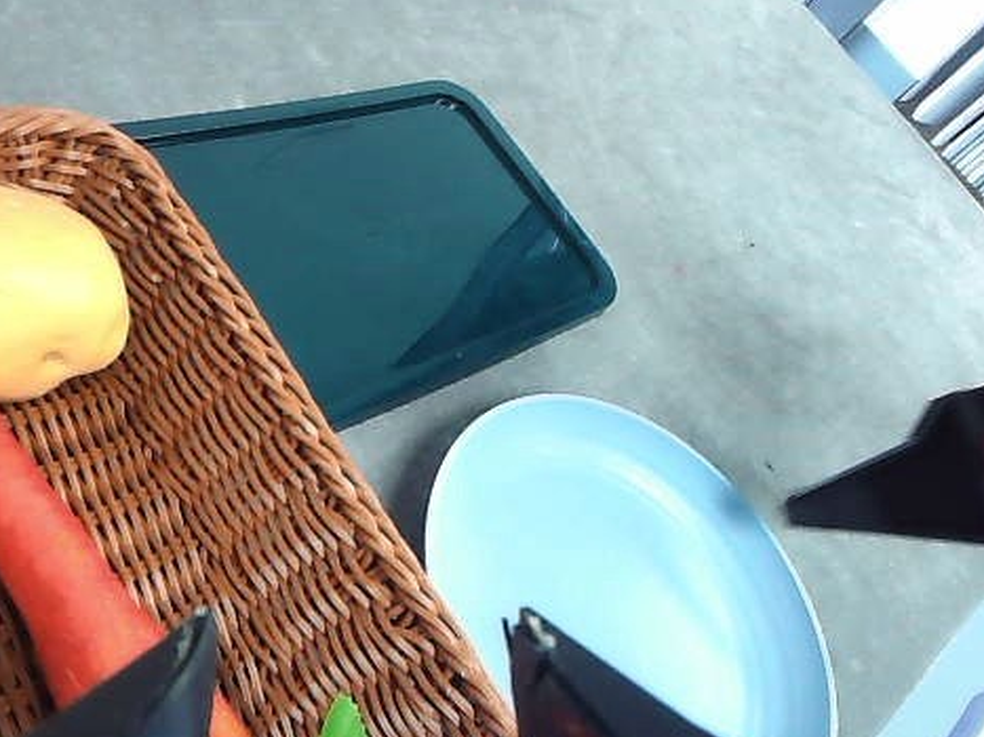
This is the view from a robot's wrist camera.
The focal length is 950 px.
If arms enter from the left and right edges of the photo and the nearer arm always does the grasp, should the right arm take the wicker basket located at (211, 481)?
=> No
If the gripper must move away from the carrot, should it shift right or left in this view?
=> Right
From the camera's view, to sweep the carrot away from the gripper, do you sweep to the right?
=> No
